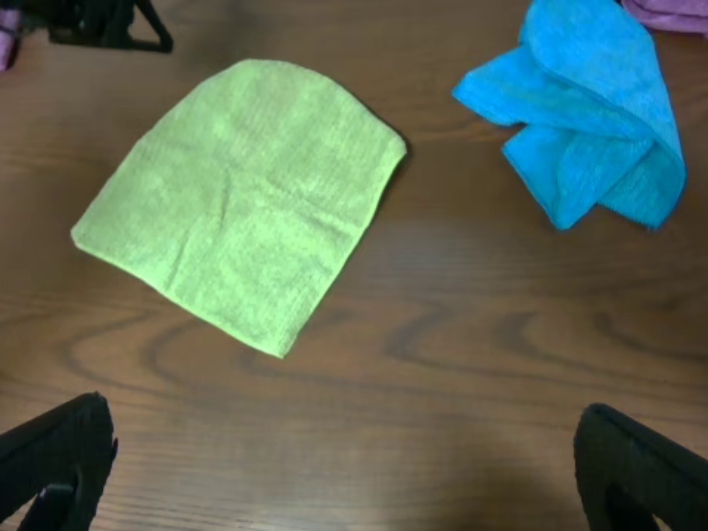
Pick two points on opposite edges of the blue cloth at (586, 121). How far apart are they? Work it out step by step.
Actual size ~ 16.9 cm
Edge pixels: (520, 173), (658, 65)
Size in pixels = sqrt((658 - 520)**2 + (173 - 65)**2) = 175 px
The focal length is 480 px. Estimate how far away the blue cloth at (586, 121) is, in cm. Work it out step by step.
Depth = focal length * actual size / size in pixels = 480 * 16.9 / 175 = 46.4 cm
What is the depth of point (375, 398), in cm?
40.0
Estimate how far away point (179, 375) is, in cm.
44.0
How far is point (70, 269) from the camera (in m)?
0.51
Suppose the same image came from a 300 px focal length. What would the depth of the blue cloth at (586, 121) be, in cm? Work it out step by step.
Depth = focal length * actual size / size in pixels = 300 * 16.9 / 175 = 29.0 cm
